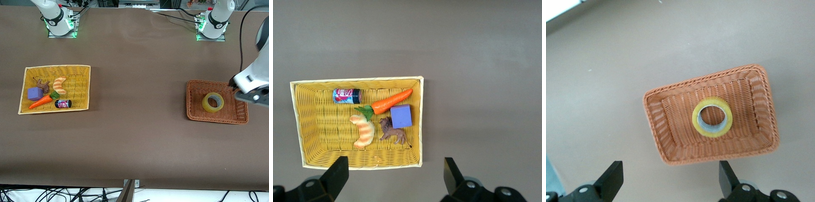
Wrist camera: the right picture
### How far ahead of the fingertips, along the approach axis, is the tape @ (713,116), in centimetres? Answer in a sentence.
The forward distance from the fingertips along the gripper's pointing direction to the tape @ (713,116) is 34.5 cm.

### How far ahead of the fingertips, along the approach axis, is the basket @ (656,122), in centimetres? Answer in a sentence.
The forward distance from the fingertips along the gripper's pointing direction to the basket @ (656,122) is 33.8 cm.

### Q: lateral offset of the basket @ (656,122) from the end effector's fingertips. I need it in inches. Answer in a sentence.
Taken left-right from the claw, the basket @ (656,122) is located 2.7 in left.

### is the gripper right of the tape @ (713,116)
No.

